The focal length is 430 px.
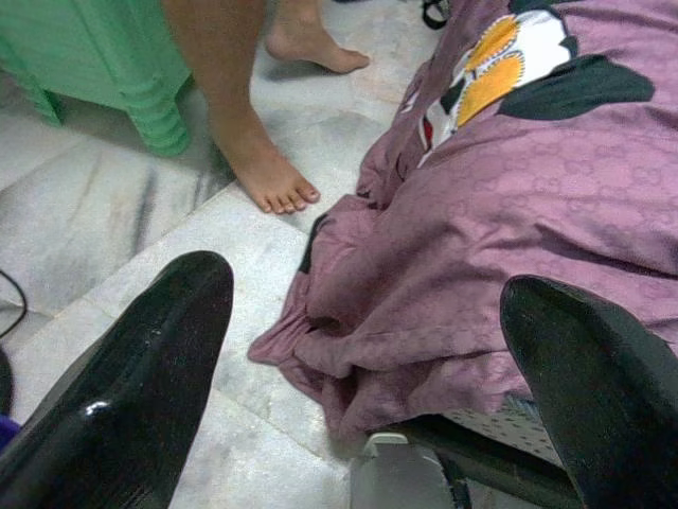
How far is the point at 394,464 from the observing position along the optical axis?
0.287 meters

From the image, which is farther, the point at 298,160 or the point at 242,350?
the point at 298,160

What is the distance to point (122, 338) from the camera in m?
0.064

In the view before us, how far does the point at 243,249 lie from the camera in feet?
2.440

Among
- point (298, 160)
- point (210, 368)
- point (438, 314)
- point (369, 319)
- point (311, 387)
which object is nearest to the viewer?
point (210, 368)

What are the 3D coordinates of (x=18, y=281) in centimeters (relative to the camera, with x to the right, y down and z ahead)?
(-54.9, 4.4, 71.8)

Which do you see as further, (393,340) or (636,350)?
(393,340)

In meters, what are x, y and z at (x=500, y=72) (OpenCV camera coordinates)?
(0.137, -0.159, 0.370)

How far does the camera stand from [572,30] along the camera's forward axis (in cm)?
35.5

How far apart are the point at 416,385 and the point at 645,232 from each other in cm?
17.9

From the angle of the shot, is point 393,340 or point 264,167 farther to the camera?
point 264,167

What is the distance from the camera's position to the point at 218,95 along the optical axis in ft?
2.022

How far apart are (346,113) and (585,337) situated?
0.881m

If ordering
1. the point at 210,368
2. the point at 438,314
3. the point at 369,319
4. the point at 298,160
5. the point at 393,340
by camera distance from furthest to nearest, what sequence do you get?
1. the point at 298,160
2. the point at 369,319
3. the point at 393,340
4. the point at 438,314
5. the point at 210,368

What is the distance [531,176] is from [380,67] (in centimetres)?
80.0

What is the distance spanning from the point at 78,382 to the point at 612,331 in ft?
0.258

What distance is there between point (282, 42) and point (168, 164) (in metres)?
0.328

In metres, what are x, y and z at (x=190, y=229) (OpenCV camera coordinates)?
(-0.274, -0.046, 0.764)

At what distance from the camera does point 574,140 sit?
0.268m

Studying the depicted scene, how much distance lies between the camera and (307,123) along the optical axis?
88.2cm

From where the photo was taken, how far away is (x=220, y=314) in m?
0.096

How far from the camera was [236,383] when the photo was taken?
63.6cm

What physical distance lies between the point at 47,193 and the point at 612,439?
3.179 ft
